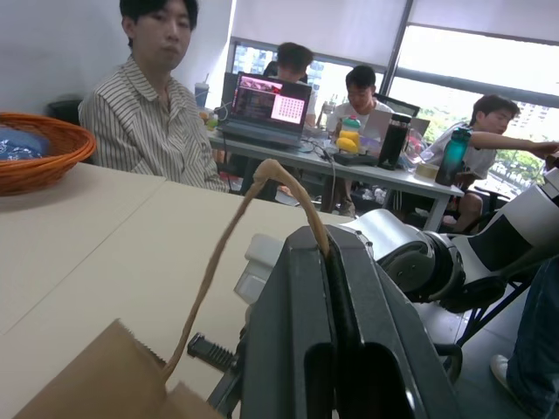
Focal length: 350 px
Distance from camera: which is greater, the point at <16, 140> or the point at <494, 220>? point at <16, 140>
From where this photo was taken, how far away is the point at <347, 172>? Use inches. No need to be exact. 47
how far away is the point at <162, 144> from the camera in this shot
Use inches. No need to be exact. 37
